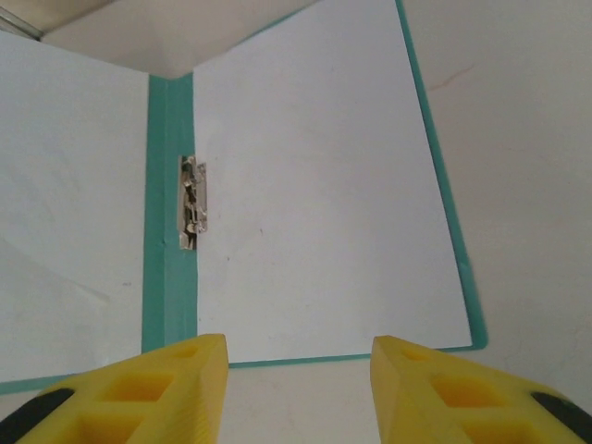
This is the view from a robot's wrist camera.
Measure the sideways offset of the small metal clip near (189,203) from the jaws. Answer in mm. left by 104mm
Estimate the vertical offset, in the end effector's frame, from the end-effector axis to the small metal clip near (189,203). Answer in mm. down by 68mm
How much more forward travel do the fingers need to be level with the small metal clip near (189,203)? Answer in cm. approximately 24.7cm
